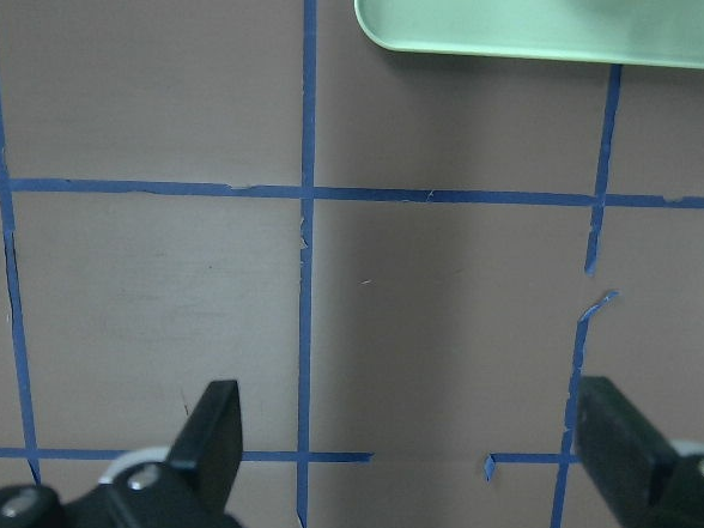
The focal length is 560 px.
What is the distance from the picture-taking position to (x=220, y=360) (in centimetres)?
48.2

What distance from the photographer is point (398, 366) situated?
1.603 feet

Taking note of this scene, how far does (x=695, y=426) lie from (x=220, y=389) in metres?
0.521

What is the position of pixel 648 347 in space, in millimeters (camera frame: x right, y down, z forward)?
(262, 74, 488)

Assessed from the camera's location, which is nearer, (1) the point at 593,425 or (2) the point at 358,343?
(1) the point at 593,425

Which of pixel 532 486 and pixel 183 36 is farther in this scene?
pixel 532 486

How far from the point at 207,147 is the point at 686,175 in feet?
1.279

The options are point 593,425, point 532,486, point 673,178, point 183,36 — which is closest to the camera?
point 593,425

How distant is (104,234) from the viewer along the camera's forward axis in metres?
0.456

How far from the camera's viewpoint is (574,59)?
41.7cm

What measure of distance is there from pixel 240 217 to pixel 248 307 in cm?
7.6

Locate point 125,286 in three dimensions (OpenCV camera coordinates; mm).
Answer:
(-186, 19, 466)

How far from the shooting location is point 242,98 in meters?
0.434

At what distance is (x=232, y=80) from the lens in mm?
431

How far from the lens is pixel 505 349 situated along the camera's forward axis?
48.6 cm

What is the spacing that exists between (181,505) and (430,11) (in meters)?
0.408

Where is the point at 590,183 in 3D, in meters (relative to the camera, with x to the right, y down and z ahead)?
(0.196, -0.066, 0.453)

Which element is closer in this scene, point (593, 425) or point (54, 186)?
point (593, 425)

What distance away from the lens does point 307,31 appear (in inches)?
16.67

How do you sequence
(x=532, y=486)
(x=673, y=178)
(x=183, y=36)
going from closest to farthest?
(x=183, y=36) → (x=673, y=178) → (x=532, y=486)

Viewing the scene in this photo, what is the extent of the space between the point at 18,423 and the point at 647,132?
0.584 metres

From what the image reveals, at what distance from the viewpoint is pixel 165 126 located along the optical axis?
1.438ft

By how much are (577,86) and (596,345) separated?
221 mm
